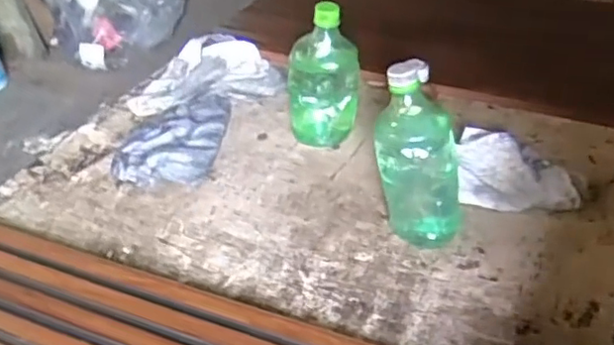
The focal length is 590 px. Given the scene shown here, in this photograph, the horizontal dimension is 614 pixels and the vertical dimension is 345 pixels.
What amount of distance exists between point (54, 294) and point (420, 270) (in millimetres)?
399

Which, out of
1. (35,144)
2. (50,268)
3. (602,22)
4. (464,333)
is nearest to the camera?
(464,333)

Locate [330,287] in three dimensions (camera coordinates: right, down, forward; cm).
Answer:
(2.5, 12.4, 63.9)

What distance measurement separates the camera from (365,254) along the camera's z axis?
0.670 meters

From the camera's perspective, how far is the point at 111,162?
0.851 m

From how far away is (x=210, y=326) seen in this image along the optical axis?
59.9 cm

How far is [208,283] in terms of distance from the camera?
2.187ft

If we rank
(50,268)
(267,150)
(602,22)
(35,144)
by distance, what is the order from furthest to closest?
(35,144)
(602,22)
(267,150)
(50,268)

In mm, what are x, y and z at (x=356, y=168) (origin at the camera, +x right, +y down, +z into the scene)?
(66, -6, 796)

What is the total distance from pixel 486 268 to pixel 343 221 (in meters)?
0.179

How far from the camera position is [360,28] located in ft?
3.594

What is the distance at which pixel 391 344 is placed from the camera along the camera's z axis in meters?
0.574

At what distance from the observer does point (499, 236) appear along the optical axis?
664mm

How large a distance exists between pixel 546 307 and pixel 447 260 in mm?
115

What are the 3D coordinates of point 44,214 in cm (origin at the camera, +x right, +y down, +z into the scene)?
(-33.8, 5.5, 78.8)

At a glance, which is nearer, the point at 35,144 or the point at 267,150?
the point at 267,150

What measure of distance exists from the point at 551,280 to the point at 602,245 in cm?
8.6

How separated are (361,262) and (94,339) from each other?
28.7 centimetres

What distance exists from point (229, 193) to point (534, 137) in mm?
426

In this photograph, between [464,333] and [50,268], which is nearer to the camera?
[464,333]

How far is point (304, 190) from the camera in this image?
0.771 meters

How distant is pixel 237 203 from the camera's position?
76.5 cm
